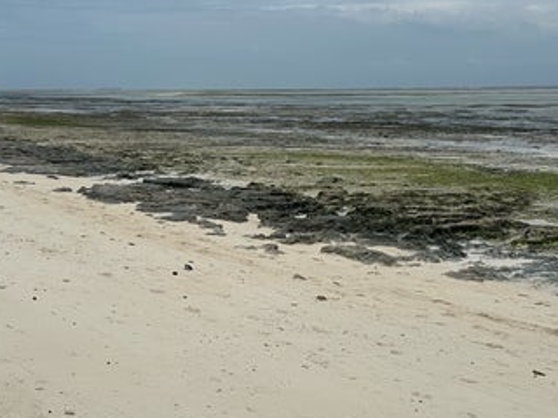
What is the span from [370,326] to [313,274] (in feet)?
8.02

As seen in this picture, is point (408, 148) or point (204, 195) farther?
point (408, 148)

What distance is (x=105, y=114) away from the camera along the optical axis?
211 ft

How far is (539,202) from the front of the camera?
1627 cm

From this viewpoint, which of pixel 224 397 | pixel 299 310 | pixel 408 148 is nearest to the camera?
pixel 224 397

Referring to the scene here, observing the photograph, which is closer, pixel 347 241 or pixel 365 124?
pixel 347 241

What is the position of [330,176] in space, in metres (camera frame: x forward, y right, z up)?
(20.55, 1.22, 0.77)

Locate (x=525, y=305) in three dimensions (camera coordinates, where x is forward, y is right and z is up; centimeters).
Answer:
(882, 251, -98)

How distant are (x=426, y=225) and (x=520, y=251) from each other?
6.37 ft

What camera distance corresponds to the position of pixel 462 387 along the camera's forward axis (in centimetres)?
588

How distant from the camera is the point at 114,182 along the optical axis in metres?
18.9

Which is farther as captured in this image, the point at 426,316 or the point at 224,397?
the point at 426,316

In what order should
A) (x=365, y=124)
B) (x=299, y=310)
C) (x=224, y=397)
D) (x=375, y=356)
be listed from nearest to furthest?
(x=224, y=397)
(x=375, y=356)
(x=299, y=310)
(x=365, y=124)

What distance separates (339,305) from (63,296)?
2.54 m

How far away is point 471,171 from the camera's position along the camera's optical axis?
21854 mm

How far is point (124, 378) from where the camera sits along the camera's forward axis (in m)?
5.60

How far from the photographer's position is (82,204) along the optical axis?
48.9ft

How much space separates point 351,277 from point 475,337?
2.67 meters

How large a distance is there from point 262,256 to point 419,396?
540 centimetres

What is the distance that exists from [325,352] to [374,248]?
5.48 meters

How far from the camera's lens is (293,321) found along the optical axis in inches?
294

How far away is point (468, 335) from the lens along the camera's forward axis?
24.2 ft

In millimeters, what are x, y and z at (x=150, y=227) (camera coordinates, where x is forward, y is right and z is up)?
(12852, -1898, -270)
